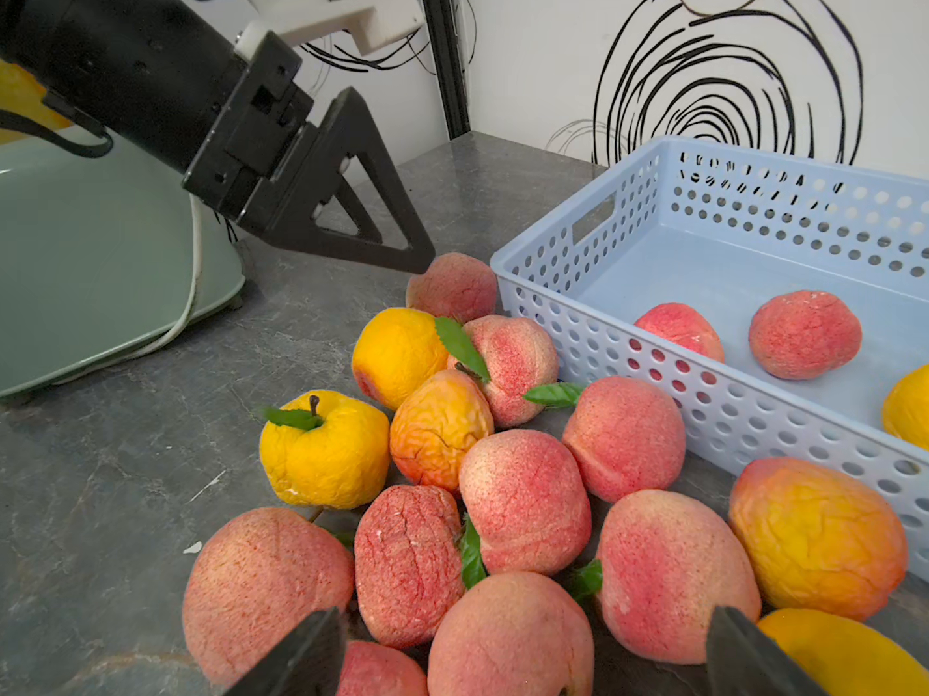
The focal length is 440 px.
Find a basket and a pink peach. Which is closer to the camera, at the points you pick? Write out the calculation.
Basket: pixel (709, 226), depth: about 43.4 cm
Pink peach: pixel (522, 491), depth: about 20.1 cm
Depths: 20.1 < 43.4
Closer to the camera: pink peach
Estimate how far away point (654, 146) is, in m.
0.41
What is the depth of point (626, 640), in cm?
17.7
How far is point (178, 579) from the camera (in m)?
0.26
